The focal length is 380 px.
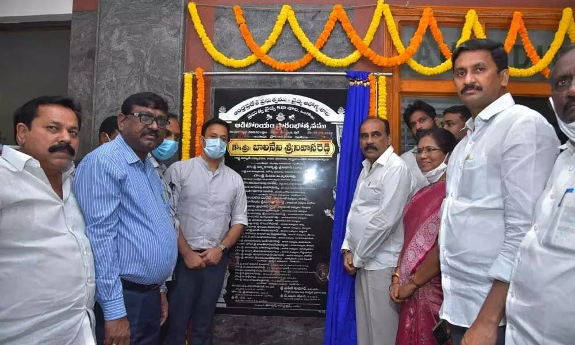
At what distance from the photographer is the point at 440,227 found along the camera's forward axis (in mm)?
1555

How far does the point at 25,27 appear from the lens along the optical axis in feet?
14.3

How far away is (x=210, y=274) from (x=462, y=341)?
202 cm

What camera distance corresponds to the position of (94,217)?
5.50 ft

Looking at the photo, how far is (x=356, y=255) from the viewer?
2.59m

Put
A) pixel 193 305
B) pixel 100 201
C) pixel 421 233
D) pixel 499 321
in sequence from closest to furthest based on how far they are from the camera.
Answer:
pixel 499 321 → pixel 100 201 → pixel 421 233 → pixel 193 305

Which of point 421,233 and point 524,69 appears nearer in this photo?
point 421,233

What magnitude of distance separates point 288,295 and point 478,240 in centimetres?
229

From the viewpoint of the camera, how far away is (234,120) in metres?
3.56

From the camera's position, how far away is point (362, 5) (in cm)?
365

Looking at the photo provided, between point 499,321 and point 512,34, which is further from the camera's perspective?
point 512,34

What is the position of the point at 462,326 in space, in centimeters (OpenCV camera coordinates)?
(67, 59, 147)

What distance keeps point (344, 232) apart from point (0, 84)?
4446 mm

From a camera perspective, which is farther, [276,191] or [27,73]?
[27,73]

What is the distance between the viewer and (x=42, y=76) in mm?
4543

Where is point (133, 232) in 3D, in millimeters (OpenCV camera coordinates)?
(-731, 285, 1807)

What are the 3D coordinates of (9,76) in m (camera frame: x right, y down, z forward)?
(-3.34, -1.15, 4.59)

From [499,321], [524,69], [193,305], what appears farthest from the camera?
[524,69]

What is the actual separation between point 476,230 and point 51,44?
494 centimetres

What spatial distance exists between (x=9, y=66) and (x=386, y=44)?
437cm

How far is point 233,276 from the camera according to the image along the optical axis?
344cm

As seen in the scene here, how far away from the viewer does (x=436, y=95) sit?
11.9 ft

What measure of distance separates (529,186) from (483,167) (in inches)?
7.2
